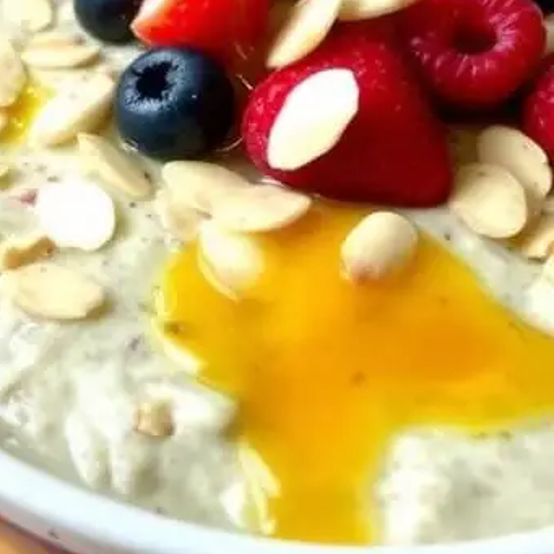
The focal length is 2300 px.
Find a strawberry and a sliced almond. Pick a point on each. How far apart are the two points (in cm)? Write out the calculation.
Strawberry: pixel (372, 135), depth: about 29.3 cm
Sliced almond: pixel (312, 119), depth: about 29.4 cm
Gap in the image plane: about 0.8 cm
Depth gap = 29.4 - 29.3 = 0.1 cm
Distance = sqrt(gap in the image plane^2 + depth gap^2) = sqrt(0.8^2 + 0.1^2) = 0.8 cm
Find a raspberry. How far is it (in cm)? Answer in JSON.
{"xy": [473, 41], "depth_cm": 31.4}
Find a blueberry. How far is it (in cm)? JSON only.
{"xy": [174, 103], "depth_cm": 30.1}
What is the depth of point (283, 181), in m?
0.30
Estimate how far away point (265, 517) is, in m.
0.26
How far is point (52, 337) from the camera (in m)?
0.28
